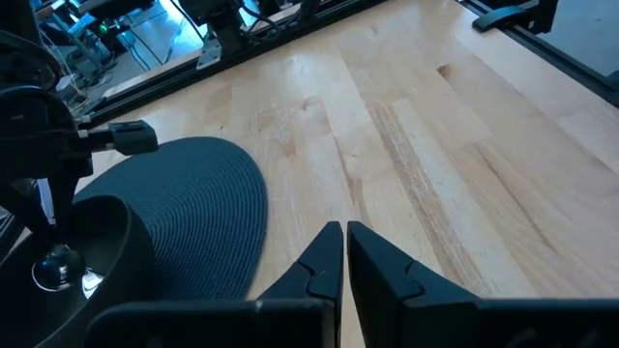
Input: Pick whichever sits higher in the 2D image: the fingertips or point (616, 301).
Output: the fingertips
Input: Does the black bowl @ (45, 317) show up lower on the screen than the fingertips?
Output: yes
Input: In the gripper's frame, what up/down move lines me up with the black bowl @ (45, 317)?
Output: down: 0.156 m
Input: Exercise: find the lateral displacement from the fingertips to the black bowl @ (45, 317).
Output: left: 0.248 m
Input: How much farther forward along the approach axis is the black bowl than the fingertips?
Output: about 0.120 m
